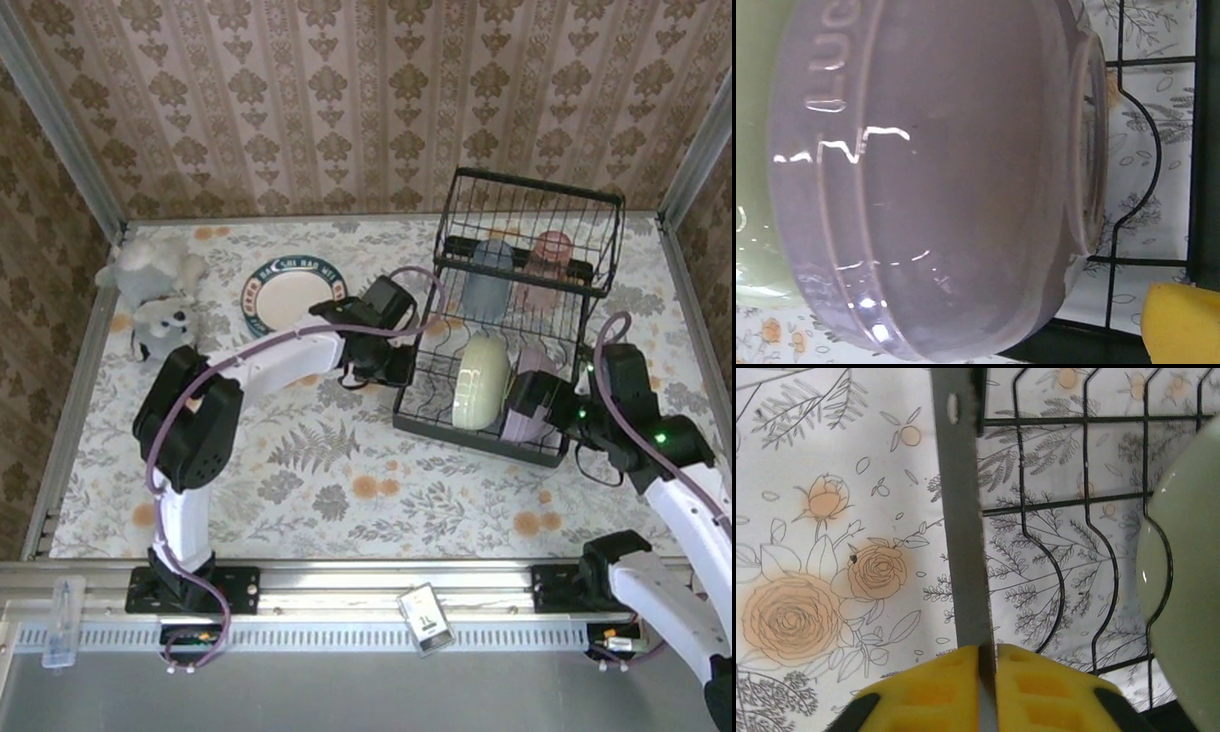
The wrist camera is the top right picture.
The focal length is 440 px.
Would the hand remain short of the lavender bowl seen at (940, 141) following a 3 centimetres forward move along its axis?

nope

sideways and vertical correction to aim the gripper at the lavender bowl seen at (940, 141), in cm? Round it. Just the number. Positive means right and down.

[+0, -3]

